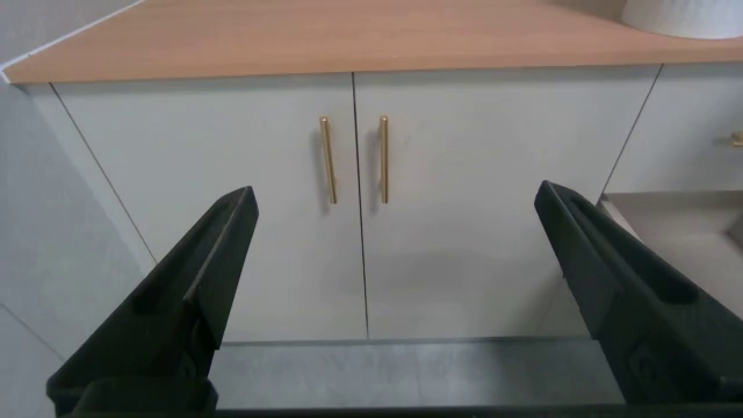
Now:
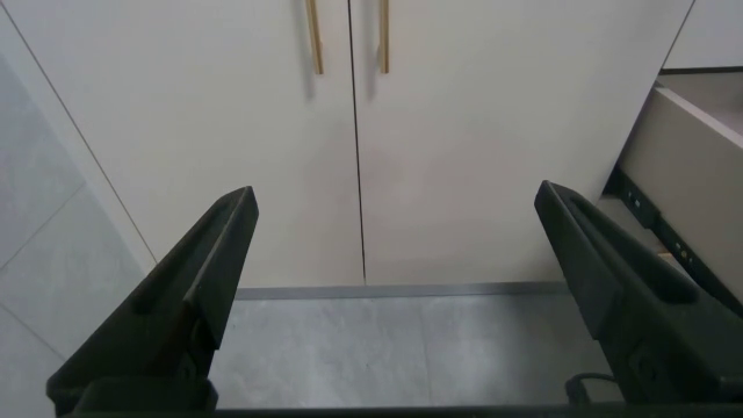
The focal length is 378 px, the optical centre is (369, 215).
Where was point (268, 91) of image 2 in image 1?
[291, 208]
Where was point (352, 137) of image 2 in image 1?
[358, 237]
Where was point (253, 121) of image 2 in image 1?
[278, 227]
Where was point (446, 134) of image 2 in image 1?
[434, 235]
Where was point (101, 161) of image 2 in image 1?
[152, 253]
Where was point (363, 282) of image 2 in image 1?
[366, 336]
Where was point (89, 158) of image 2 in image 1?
[143, 251]
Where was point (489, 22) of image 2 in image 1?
[466, 165]
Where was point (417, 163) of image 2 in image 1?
[411, 254]
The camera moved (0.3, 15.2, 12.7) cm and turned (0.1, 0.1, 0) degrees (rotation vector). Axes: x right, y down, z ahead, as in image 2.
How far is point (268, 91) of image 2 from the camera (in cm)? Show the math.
Same point in image 1: (291, 208)
Lens distortion: small
With the camera's turn undone = (291, 208) rotated by (-0.1, -0.1, 0) degrees = (290, 209)
Disparity in y = 209 − 91 = 118 px
Pixels from centre = 209 − 215 = -6 px
Depth = (focal length × move down − pixels from centre × move ahead) / disparity = (378 × 15.2 − (-6) × 12.7) / 118 = (5745.6 − (-76.2)) / 118 = 5821.8 / 118 = 49.3 cm
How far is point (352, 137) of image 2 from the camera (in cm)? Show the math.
Same point in image 1: (358, 237)
Lens distortion: small
With the camera's turn undone = (358, 237) rotated by (-0.1, -0.1, 0) degrees = (357, 238)
Disparity in y = 238 − 137 = 101 px
Pixels from centre = 238 − 215 = 23 px
Depth = (focal length × move down − pixels from centre × move ahead) / disparity = (378 × 15.2 − 23 × 12.7) / 101 = (5745.6 − 292.1) / 101 = 5453.5 / 101 = 54.0 cm
